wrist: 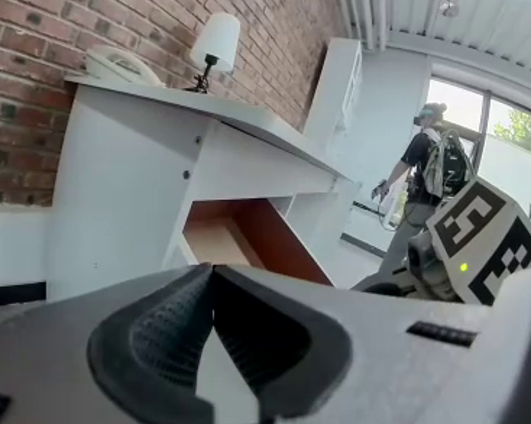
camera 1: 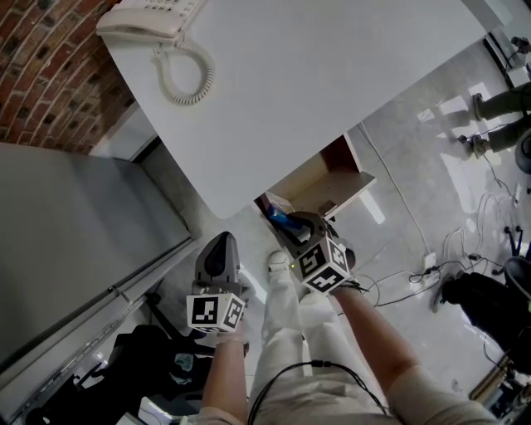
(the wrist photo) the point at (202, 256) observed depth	354 millimeters.
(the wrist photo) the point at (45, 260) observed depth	467 millimeters.
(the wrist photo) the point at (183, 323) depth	83 millimeters.
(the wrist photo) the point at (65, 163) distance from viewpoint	334 millimeters.
